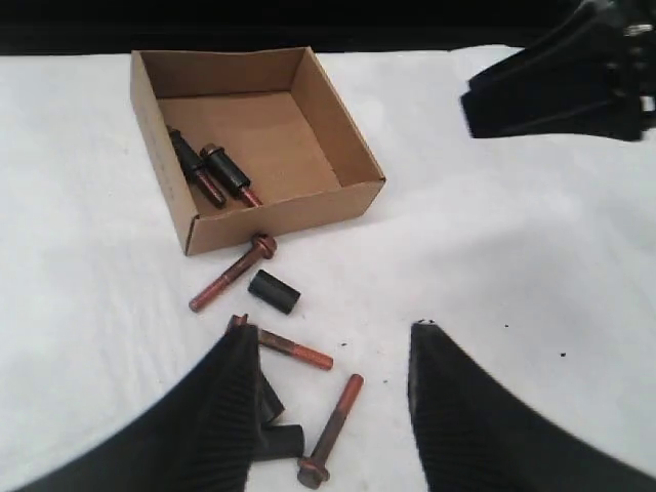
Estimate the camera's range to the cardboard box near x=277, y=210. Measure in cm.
Around 34.9 centimetres.

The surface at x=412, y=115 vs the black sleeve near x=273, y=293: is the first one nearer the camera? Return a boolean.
False

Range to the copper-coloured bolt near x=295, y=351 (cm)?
Roughly 32.8 centimetres from the viewpoint.

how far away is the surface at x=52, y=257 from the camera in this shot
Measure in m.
Looks like 0.322 metres.

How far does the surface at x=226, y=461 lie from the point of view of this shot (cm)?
Its depth is about 8.6 centimetres.

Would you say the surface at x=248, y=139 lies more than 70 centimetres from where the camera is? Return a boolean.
False

